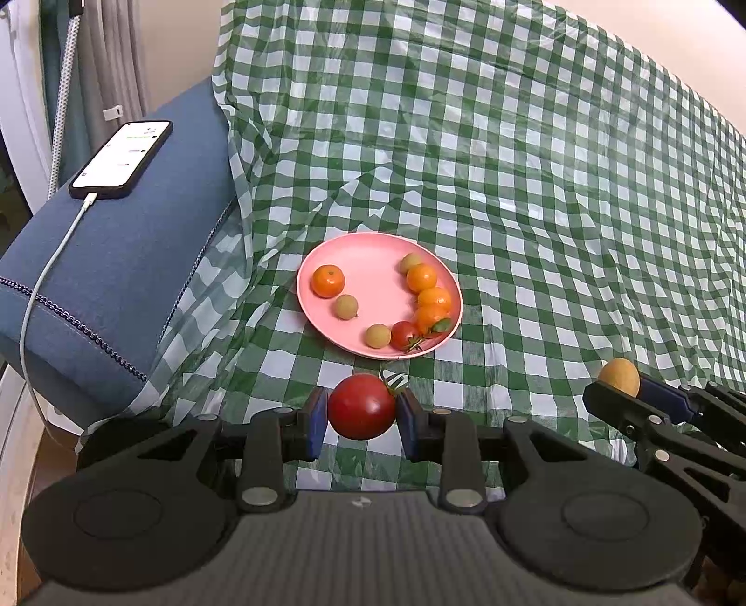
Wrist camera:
From the pink plate at x=369, y=257 to the orange cherry tomato at x=327, y=280: what is the 3D move in camera-relative left/right, up/down and forward/back? No need to be exact.

left by 0.05m, down by 0.04m, back by 0.06m

Does the phone have to shift right or left so it's in the horizontal middle of the photo?

right

Is the orange cherry tomato at x=327, y=280 over 0.06m wide? (Y/N)

N

